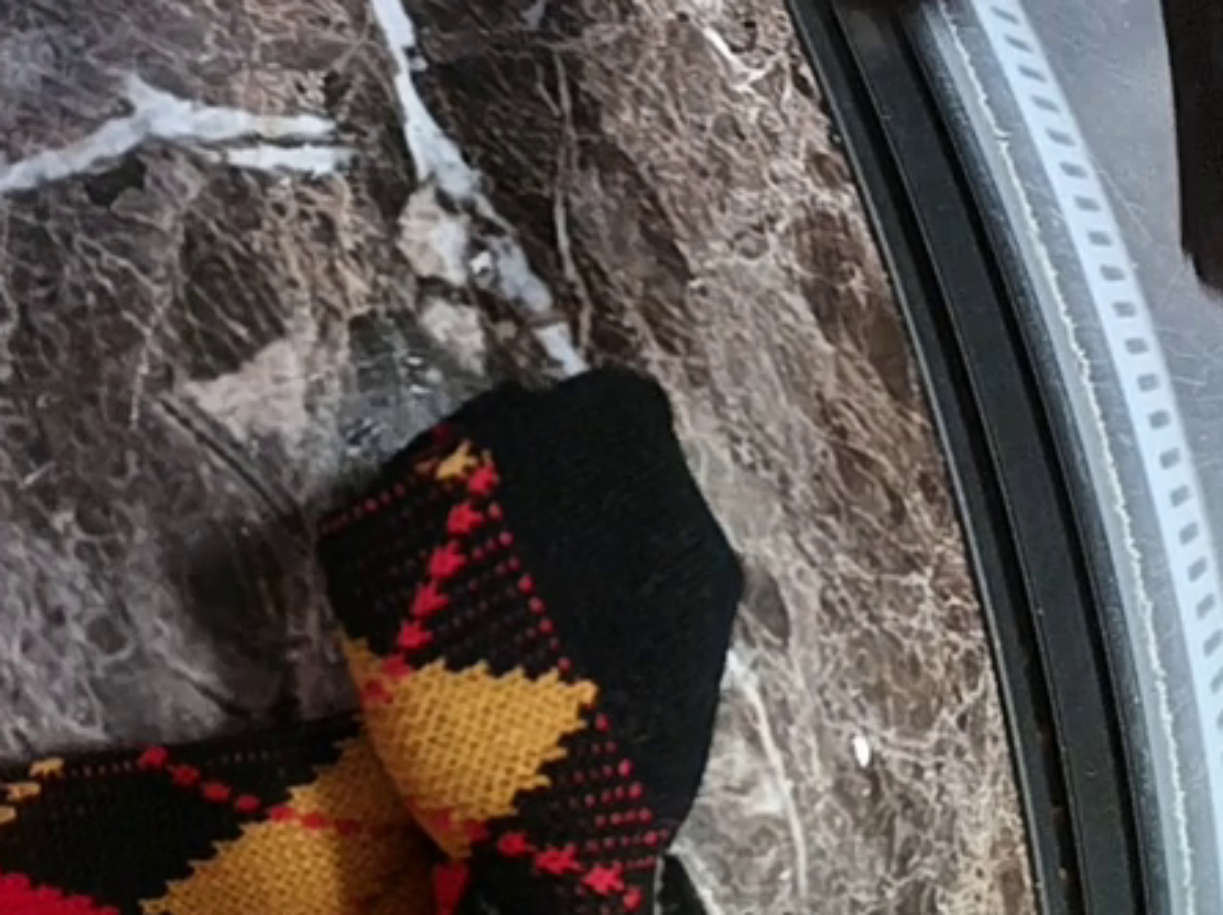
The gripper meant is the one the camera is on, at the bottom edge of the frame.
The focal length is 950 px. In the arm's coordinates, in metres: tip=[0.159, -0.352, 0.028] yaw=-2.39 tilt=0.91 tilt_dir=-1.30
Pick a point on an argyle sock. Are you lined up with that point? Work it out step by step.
Argyle sock: at (534, 575)
Going straight down, the gripper lands at: (579, 899)
Gap right in the image ≈ -0.013 m
Gap up in the image ≈ 0.033 m
Image right, in the arm's axes = (cos(yaw), sin(yaw)) = (cos(-2.39), sin(-2.39)) = (-0.731, -0.683)
Image up, in the arm's axes = (-sin(yaw), cos(yaw)) = (0.683, -0.731)
Move = gap right * image right + gap up * image up = -0.013 * (-0.731, -0.683) + 0.033 * (0.683, -0.731) = (0.032, -0.015) m
Goal = tip + move = (0.159, -0.352) + (0.032, -0.015) = (0.191, -0.367) m
Distance to move = sqrt(0.032^2 + (-0.015)^2) = 0.035 m
Lined up (within 0.02 m)? 0.035 >= 0.02, so no
